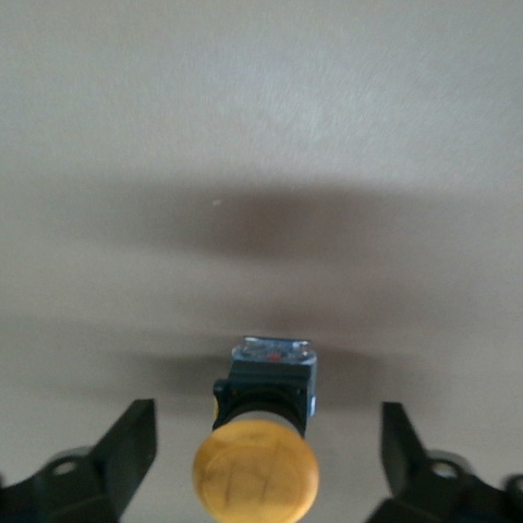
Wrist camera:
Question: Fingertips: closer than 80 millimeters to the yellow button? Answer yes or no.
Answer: yes

